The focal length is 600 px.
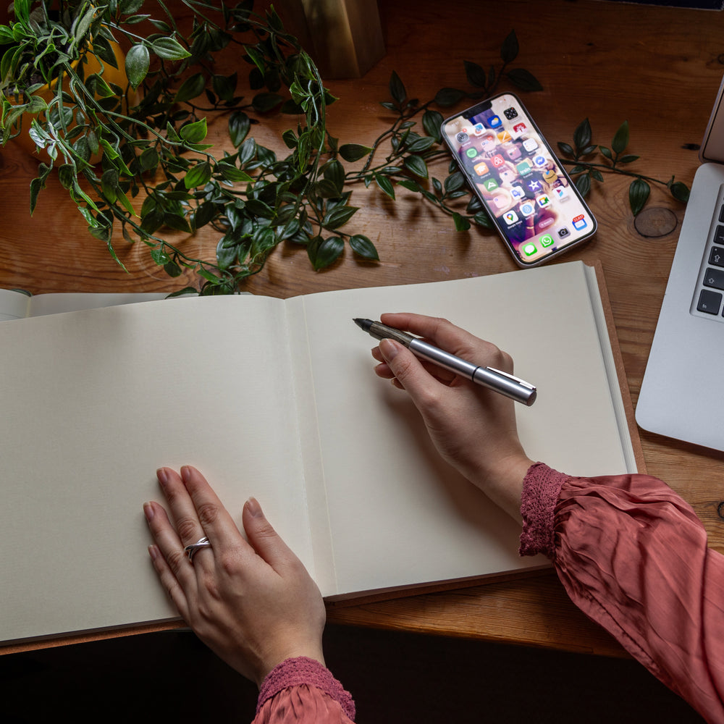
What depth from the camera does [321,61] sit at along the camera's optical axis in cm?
72

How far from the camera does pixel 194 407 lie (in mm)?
582

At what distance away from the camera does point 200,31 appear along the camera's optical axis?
62cm

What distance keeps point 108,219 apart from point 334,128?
325 millimetres

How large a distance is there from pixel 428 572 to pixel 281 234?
0.38 m

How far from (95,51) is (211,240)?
0.23 m

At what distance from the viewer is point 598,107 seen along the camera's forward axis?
2.39 ft

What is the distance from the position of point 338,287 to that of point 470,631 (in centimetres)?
38

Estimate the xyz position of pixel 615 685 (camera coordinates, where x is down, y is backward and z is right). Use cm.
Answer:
(61, -114, 48)

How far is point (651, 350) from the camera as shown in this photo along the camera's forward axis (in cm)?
63

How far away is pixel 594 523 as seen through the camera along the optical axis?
520 mm

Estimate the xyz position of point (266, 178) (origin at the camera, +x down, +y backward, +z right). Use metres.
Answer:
(-0.21, -0.71, -0.11)

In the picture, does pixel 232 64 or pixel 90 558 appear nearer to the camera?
pixel 90 558

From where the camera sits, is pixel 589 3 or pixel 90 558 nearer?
pixel 90 558

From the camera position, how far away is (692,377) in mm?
618

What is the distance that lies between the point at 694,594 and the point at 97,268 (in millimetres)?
669

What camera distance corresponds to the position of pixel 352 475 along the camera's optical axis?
59 cm

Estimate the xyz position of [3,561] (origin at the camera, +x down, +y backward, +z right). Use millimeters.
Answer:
(188, -569, -338)

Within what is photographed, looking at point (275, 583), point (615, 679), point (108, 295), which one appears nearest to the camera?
point (275, 583)

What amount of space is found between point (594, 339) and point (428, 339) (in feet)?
0.59

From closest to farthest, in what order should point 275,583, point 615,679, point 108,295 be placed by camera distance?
1. point 275,583
2. point 108,295
3. point 615,679

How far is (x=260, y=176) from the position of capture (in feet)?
2.15

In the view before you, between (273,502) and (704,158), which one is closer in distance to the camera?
(273,502)
